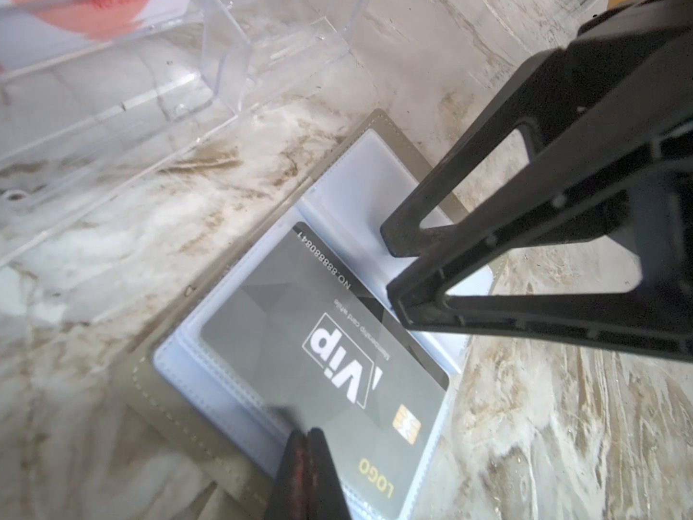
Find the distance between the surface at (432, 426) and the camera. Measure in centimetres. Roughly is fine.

about 13 centimetres

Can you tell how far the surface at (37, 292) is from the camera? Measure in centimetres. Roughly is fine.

about 8 centimetres

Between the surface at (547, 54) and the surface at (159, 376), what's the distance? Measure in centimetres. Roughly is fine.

about 15 centimetres

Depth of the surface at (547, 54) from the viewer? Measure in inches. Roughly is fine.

about 4 inches

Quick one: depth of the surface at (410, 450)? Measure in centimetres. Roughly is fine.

about 12 centimetres

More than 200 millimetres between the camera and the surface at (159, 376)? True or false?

false

